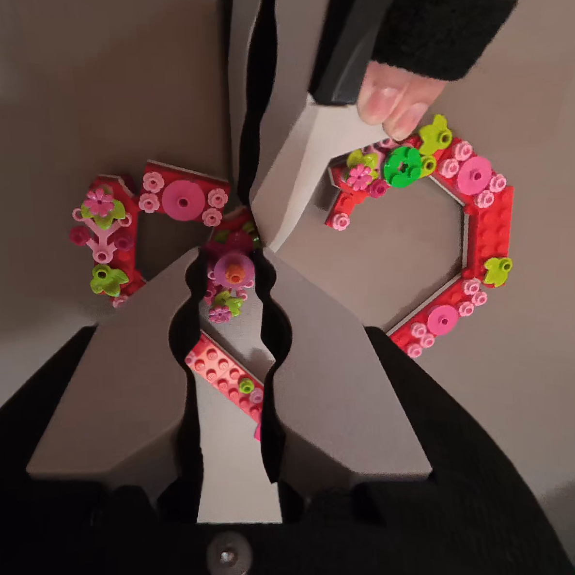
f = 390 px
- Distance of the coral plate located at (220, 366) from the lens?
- About 18.7 cm.
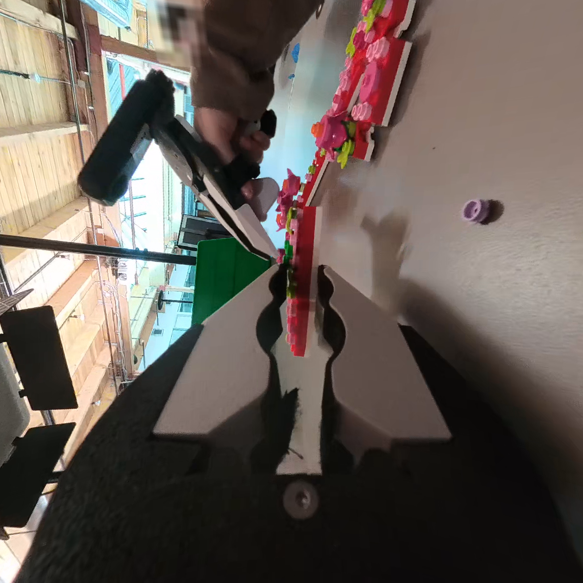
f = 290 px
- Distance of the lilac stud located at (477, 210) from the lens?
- About 8.4 cm.
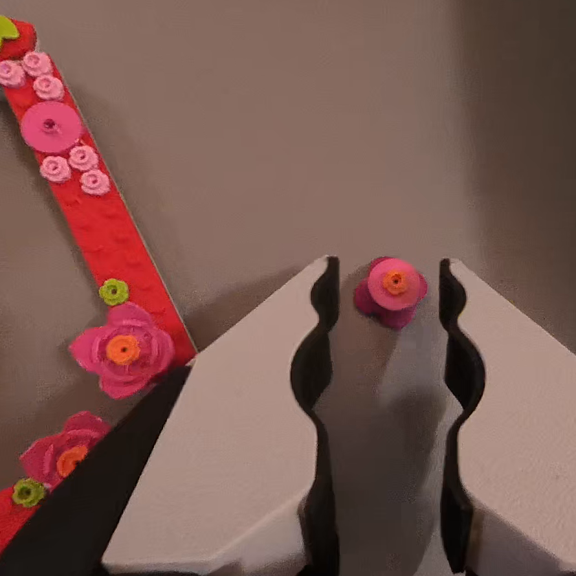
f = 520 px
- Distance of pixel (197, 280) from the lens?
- About 17.4 cm.
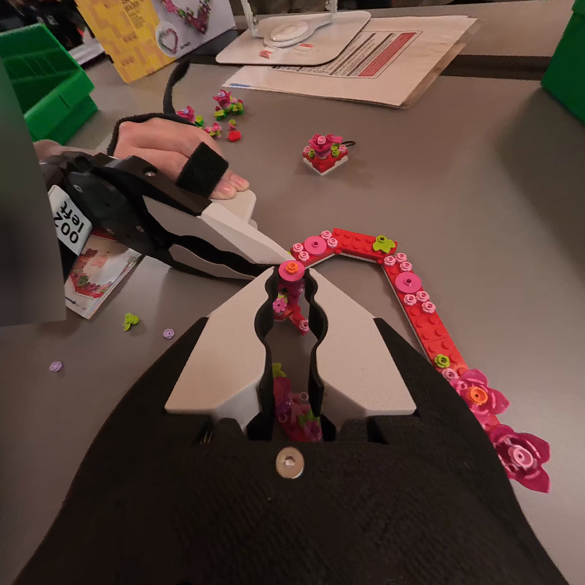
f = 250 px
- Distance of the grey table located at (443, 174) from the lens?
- About 21.3 cm.
